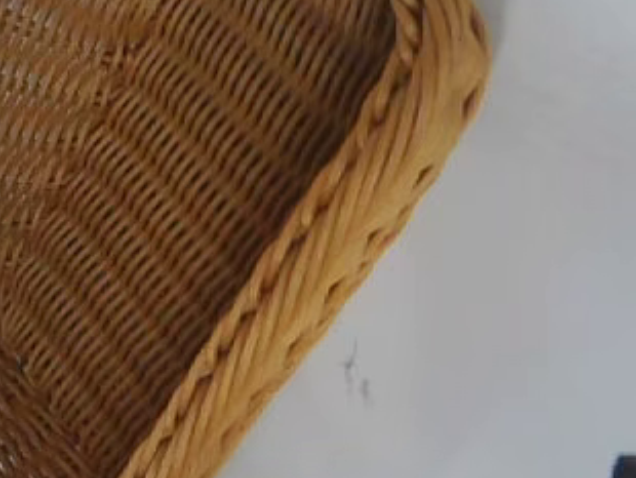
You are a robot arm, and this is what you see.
- Distance of the point at 99,187 from camera < 20 cm? Answer yes or no.
= No
- Please give distance of the point at 485,304 from the point at 150,122. Give it in centimeters. Number only.
= 14.3
- Work out whether the point at 485,304 or the point at 150,122 is the more distant one.
= point at 150,122
- Depth of the point at 515,76 from the viewer? Give it in centimeters. Number only.
= 30.2
- What's the distance to the point at 175,95 from the camera position? Give it in centimeters. Number only.
= 37.0
